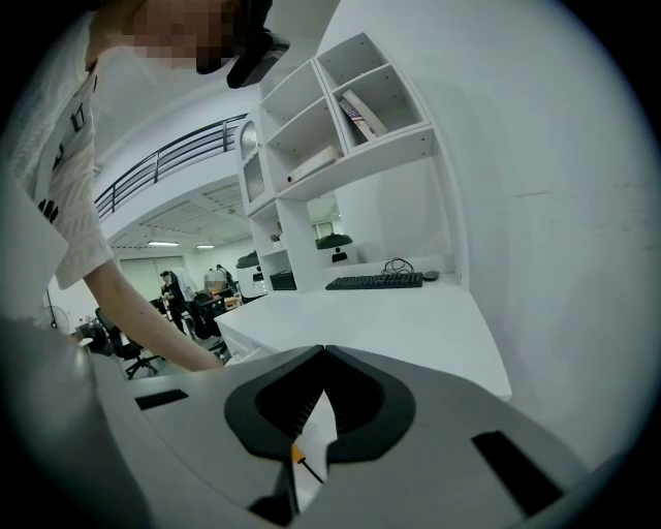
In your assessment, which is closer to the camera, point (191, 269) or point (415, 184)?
point (415, 184)

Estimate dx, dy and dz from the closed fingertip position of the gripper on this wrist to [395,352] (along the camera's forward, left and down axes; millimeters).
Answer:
(156, -134, 110)

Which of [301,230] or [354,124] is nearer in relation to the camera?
[354,124]

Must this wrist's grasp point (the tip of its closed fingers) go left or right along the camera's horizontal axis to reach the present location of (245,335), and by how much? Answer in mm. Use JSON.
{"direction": "left", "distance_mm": 267}

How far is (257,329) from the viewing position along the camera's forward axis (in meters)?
0.486

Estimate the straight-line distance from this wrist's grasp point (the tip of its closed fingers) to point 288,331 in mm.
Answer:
377

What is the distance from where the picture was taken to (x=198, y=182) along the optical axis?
1885 mm

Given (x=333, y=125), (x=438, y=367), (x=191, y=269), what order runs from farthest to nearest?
(x=191, y=269) > (x=333, y=125) > (x=438, y=367)

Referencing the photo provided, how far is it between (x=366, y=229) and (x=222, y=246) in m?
5.195

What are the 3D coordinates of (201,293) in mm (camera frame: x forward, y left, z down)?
(1521, 1480, 312)

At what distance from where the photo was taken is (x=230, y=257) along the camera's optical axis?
4.884 m

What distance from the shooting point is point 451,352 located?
0.212 m

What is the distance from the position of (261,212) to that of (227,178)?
2029mm

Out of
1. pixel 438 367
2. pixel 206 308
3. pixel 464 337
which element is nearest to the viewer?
pixel 438 367

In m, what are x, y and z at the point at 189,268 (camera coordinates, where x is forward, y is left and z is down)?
(4.286, 4.733, 0.028)

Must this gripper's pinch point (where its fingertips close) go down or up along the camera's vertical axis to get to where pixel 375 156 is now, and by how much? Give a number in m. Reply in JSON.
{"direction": "up", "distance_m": 0.465}

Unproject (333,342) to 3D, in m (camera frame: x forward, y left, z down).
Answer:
(0.342, -0.011, 0.175)

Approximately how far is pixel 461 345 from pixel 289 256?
72.8 cm

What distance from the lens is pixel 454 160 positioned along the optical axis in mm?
315

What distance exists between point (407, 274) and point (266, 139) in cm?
98.8

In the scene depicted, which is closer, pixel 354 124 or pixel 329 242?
pixel 354 124

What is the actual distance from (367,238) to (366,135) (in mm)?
1084

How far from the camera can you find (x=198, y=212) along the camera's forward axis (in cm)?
278.8

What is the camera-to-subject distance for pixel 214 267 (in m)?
4.690

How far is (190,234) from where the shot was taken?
350.1 centimetres

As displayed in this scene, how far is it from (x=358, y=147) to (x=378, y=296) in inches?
21.04

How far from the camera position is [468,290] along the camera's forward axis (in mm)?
382
